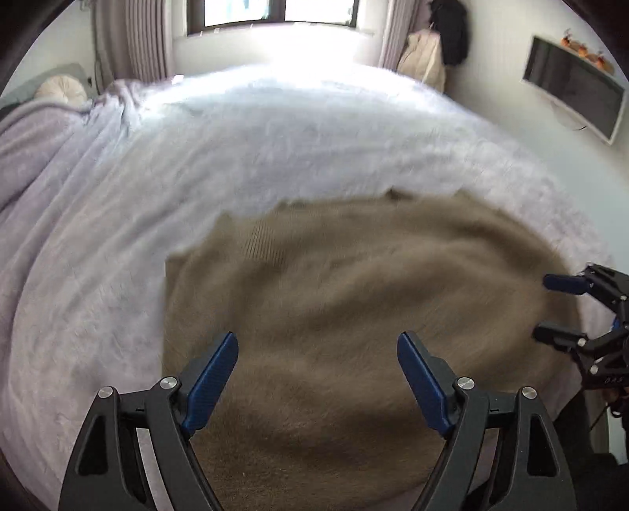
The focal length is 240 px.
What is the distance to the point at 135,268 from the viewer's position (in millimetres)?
205

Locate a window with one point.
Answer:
(274, 12)

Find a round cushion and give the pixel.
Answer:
(61, 89)

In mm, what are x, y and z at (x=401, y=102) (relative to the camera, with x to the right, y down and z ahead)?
(285, -555, 640)

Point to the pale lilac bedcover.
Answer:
(98, 244)

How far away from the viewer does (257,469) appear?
0.119 metres

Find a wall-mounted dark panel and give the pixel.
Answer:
(574,90)

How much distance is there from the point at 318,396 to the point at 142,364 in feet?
0.459

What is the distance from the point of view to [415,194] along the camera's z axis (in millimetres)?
305

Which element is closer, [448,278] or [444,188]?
[448,278]

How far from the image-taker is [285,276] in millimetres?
209

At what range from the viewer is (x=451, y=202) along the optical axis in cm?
29.1

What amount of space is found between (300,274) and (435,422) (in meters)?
0.163

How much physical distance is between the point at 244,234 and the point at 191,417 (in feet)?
0.617

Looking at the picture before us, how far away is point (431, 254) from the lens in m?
0.222

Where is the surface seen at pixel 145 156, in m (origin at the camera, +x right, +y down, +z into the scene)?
(-0.342, -0.227, 0.369)

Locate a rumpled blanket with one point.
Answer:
(47, 130)

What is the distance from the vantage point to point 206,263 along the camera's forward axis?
0.207m

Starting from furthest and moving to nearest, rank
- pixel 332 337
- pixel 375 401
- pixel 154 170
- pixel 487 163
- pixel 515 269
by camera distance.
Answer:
1. pixel 487 163
2. pixel 154 170
3. pixel 515 269
4. pixel 332 337
5. pixel 375 401

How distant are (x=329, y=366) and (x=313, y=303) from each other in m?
0.052

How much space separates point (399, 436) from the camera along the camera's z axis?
13.6 cm

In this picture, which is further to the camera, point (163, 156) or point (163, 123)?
point (163, 123)

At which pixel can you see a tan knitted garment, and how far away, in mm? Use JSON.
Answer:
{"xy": [354, 298], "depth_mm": 194}
